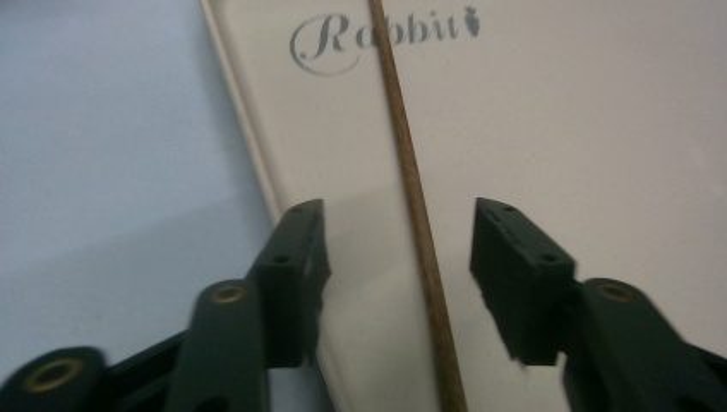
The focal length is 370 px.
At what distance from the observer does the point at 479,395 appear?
0.403 feet

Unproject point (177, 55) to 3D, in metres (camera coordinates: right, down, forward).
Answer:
(-0.071, -0.057, 0.140)

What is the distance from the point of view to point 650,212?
0.173 metres

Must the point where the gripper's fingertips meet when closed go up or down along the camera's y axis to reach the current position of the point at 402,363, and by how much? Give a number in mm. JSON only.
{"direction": "down", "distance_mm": 43}

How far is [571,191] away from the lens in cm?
16.5

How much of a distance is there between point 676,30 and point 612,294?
0.863ft

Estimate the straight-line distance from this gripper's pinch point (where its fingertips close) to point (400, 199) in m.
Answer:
0.029

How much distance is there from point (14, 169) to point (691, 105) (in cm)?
31.3

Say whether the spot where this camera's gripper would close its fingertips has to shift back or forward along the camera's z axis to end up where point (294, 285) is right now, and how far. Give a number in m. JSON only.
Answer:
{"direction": "back", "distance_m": 0.045}

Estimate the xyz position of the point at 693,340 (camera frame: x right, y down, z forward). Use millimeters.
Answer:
(136, 56, 153)

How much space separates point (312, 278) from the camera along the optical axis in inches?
3.13

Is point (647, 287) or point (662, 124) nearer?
point (647, 287)

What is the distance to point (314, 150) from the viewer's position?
138 millimetres

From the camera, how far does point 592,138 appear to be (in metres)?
0.180

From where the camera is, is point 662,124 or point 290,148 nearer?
point 290,148

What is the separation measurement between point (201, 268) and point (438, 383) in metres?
0.084

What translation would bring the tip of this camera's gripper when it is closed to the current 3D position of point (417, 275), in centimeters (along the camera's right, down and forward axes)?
(0.9, 1.7, 1.8)

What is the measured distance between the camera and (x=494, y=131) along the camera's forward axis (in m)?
0.165

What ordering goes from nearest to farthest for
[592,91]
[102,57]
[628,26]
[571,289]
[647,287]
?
[571,289]
[102,57]
[647,287]
[592,91]
[628,26]

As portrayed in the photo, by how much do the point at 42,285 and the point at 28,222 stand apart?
0.020m

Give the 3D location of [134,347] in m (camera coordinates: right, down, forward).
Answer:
(-0.064, 0.040, 0.103)

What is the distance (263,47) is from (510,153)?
11.3cm

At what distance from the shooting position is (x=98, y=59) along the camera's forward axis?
13.1cm

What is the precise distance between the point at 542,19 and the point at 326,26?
0.124 metres

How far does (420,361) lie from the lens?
0.122m

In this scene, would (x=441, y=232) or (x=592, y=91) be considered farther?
(x=592, y=91)

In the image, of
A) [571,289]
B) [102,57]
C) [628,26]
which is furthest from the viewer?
[628,26]
